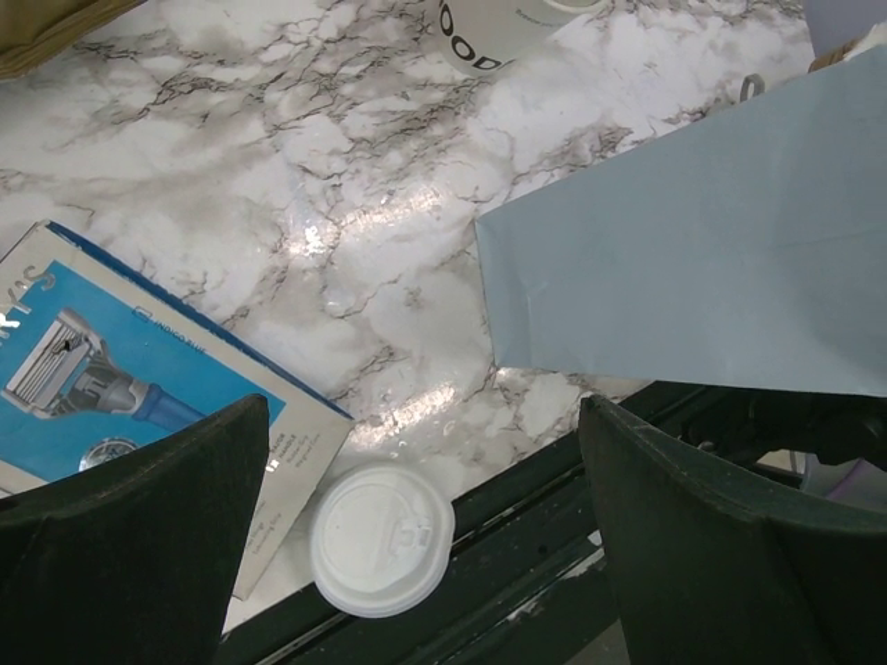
Question: Range to the white lid at 383,527 in cm? Return JSON.
Answer: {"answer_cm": 34.4}

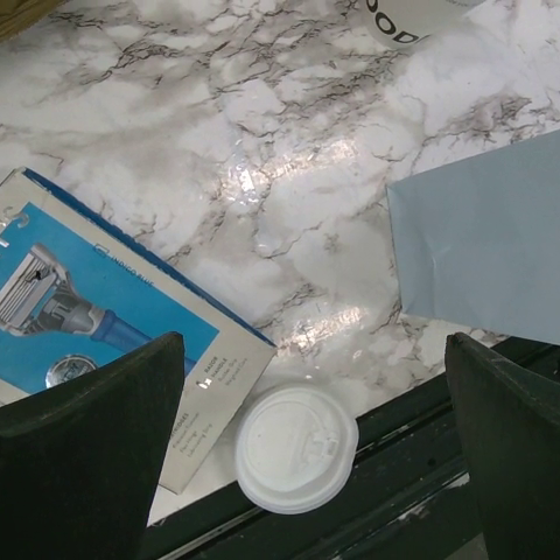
Question: Range to the white lid in cm? Return JSON.
Answer: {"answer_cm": 34.1}

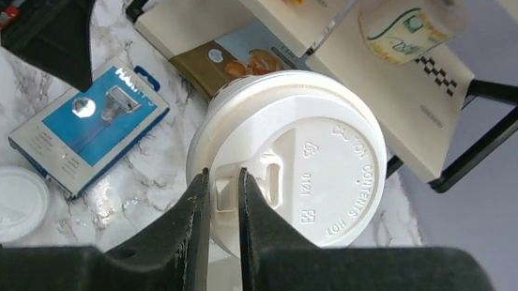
Question: Range to the white lid at 4,203 in cm? Return JSON.
Answer: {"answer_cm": 44.0}

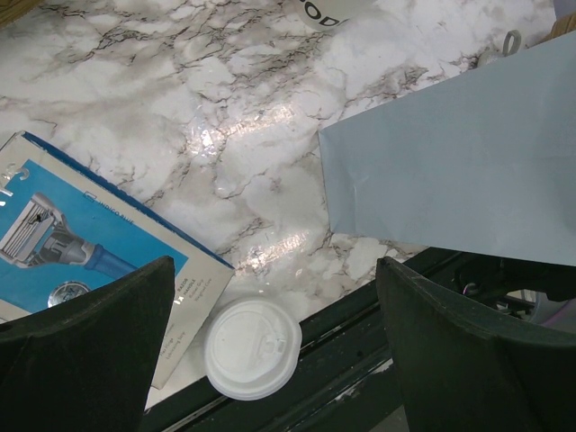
Question: Range to the white lid in cm? Return JSON.
Answer: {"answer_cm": 33.3}

